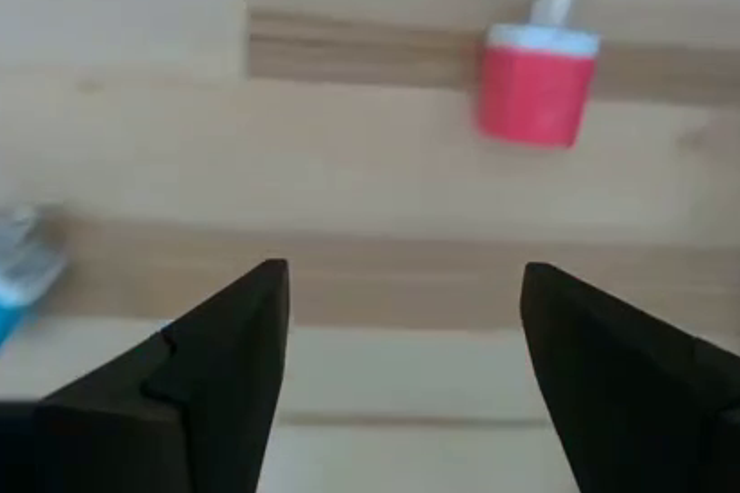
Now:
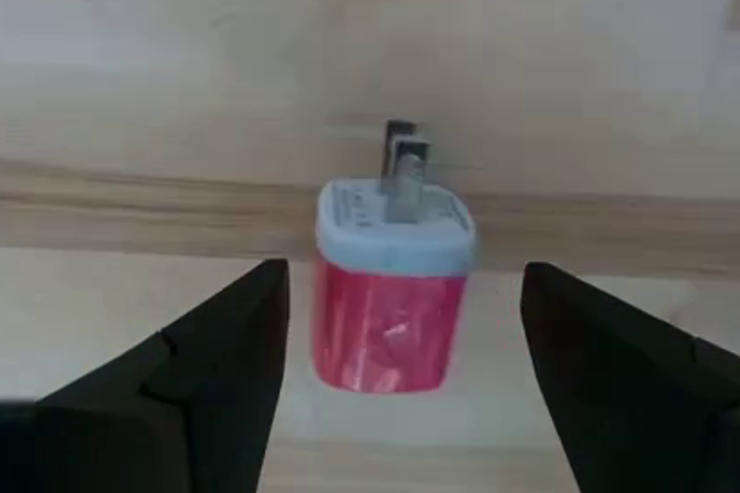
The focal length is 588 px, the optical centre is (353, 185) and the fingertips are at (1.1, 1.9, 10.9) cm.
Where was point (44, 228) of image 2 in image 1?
[284, 63]
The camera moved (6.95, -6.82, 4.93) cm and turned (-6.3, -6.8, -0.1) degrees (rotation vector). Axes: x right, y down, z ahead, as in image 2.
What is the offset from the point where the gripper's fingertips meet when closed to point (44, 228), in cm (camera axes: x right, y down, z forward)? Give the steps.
Same point in image 1: (284, 63)
Lens distortion: small
Without the rotation = (284, 63) rotated by (6.3, 6.8, 0.1) degrees = (353, -5)
Parallax in x = 353 - 44 = 309 px
Pixels from centre = 353 - 353 = 0 px
Depth = (focal length * move right - pixels from centre * move ahead) / parallax = (588 * 6.95 - 0 * 4.93) / 309 = (4086.6 - 0) / 309 = 4086.6 / 309 = 13.2 cm
Right of the camera = (x - centre x) * depth / focal length = (44 - 353) * 13.2 / 588 = -6.9 cm
Down from the camera = (y - centre y) * depth / focal length = (228 - 185) * 13.2 / 588 = 1.0 cm
From the fingertips = (right, down, depth) - fingertips = (-6.9, 1.0, 13.2) - (1.1, 1.9, 10.9) = (-8.0, -0.9, 2.3) cm
Between the fingers? no
